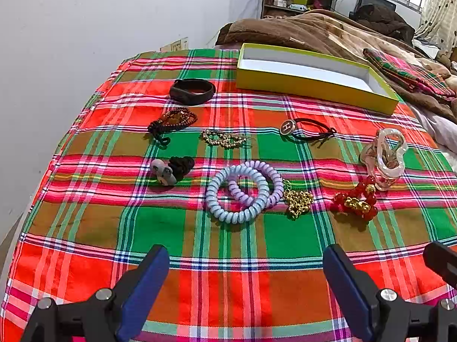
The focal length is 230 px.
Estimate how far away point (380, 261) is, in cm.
16.9
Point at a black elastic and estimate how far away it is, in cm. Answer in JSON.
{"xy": [308, 130], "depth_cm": 27.6}
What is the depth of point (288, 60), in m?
0.413
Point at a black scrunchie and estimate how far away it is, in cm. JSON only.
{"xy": [175, 167], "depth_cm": 20.5}
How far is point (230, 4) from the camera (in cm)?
137.7
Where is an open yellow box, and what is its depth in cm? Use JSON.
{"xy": [323, 89], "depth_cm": 31.5}
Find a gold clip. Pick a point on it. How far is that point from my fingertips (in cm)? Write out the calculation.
Where the fingertips would meet: at (244, 245), depth ≈ 13.1 cm
Gold clip: at (224, 138), depth ≈ 25.2 cm
Ahead = object depth − fingertip depth = 25.2 − 13.1 = 12.1 cm
Right of the fingertips ≈ -2.2 cm
Down from the fingertips ≈ -8.7 cm
Distance = √(ahead² + right² + down²) = √(12.1² + (-2.2)² + (-8.7)²) = 15.1 cm
